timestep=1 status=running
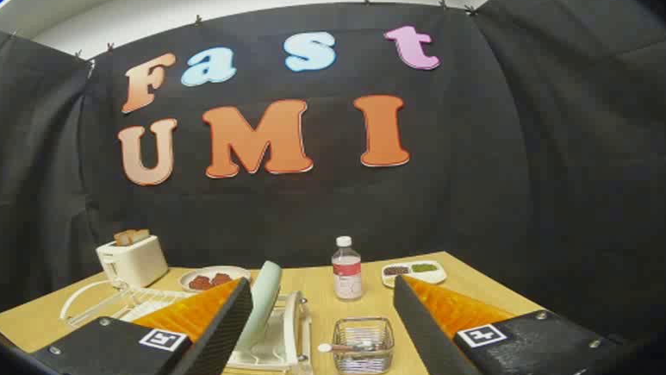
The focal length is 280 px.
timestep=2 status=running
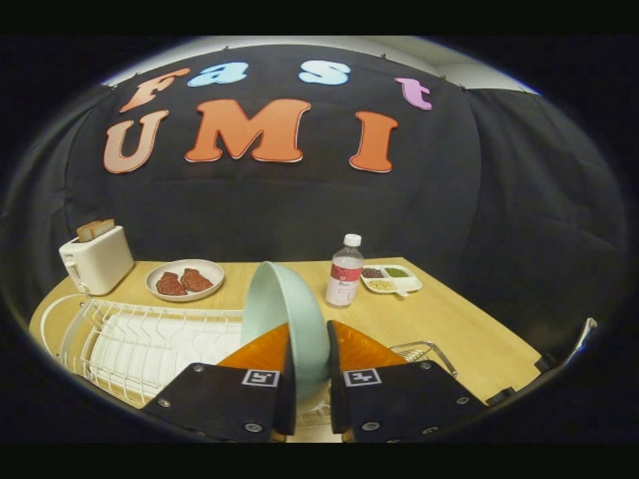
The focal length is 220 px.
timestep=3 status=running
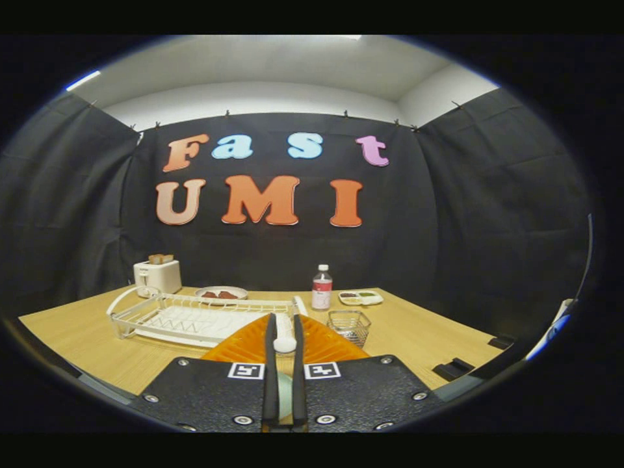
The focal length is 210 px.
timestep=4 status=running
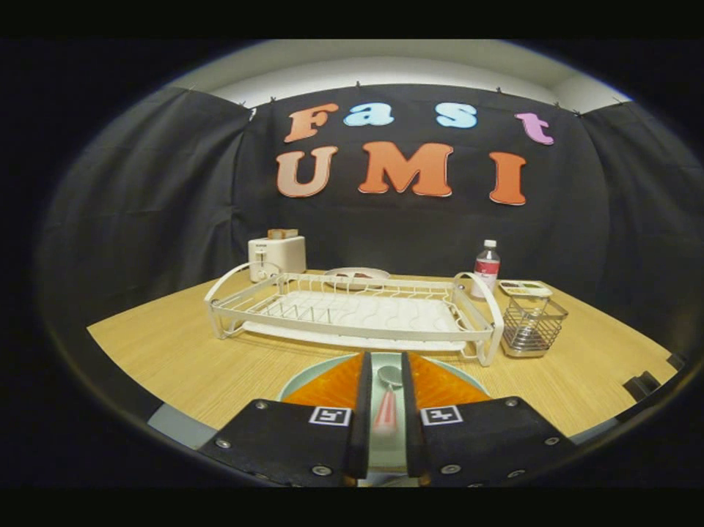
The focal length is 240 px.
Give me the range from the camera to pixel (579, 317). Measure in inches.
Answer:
14.6 inches
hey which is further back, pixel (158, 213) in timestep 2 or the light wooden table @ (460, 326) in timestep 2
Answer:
pixel (158, 213) in timestep 2
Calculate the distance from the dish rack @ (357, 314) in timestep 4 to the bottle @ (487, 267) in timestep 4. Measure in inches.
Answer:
13.1 inches
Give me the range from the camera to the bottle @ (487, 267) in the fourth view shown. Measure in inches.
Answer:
20.1 inches
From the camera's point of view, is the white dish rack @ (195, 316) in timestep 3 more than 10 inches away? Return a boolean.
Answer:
true
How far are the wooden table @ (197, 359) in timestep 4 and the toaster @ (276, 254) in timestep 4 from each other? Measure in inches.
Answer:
17.8 inches
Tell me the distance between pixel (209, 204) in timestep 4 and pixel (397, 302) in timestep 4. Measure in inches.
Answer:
37.6 inches
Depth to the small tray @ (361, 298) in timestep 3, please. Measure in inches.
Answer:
30.0 inches
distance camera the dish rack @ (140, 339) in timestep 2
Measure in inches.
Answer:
9.0 inches
